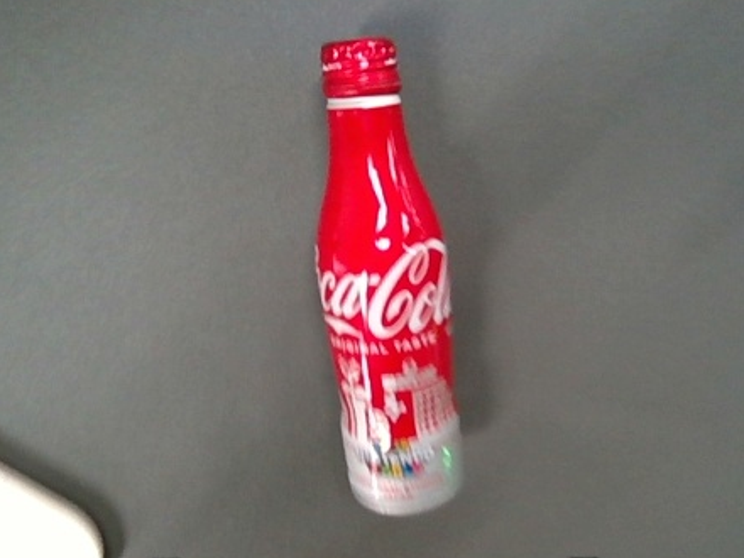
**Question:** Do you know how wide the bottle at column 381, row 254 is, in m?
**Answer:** It measures about 0.049 meters.

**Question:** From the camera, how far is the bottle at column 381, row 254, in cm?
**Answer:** About 23.0 centimeters from the camera.

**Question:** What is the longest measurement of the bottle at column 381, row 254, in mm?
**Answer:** About 182 millimeters.

